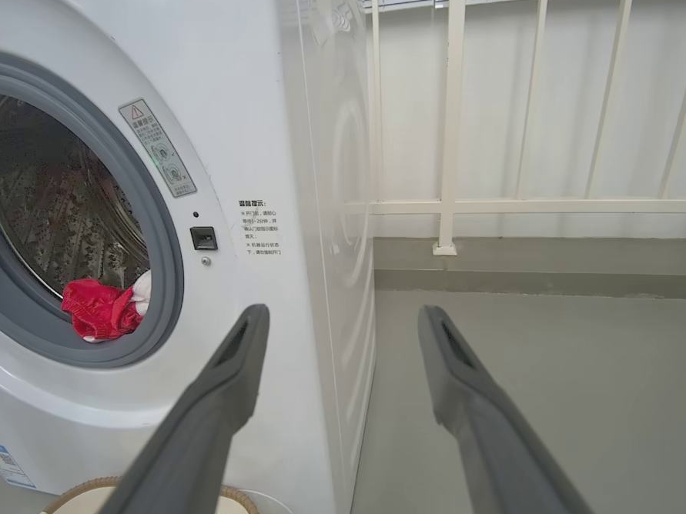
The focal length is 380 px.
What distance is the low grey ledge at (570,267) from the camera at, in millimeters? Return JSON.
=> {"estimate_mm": 1043}
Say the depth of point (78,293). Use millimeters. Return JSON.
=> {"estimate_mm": 475}
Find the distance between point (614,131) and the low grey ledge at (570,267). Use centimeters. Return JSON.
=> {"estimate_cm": 38.7}
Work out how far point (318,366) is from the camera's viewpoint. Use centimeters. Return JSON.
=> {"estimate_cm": 35.0}
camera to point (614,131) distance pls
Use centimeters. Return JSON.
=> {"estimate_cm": 101.8}
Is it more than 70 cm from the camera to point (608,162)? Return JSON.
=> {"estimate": true}
